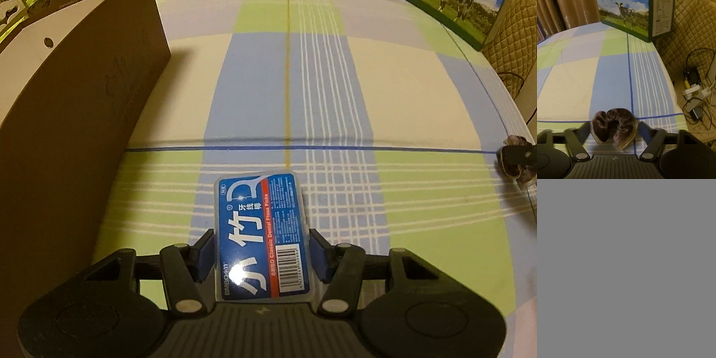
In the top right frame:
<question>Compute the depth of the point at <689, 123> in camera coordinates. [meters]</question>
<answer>Looks like 0.460 m.</answer>
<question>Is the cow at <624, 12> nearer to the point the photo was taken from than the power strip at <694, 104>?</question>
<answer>Yes.</answer>
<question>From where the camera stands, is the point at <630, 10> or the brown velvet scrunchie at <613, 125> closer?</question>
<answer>Should be the brown velvet scrunchie at <613, 125>.</answer>
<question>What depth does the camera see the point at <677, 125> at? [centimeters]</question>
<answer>Estimated at 16.6 cm.</answer>
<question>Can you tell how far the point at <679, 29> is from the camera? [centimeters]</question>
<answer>I'd say 39.9 cm.</answer>
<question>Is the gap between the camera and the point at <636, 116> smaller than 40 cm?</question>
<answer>Yes.</answer>
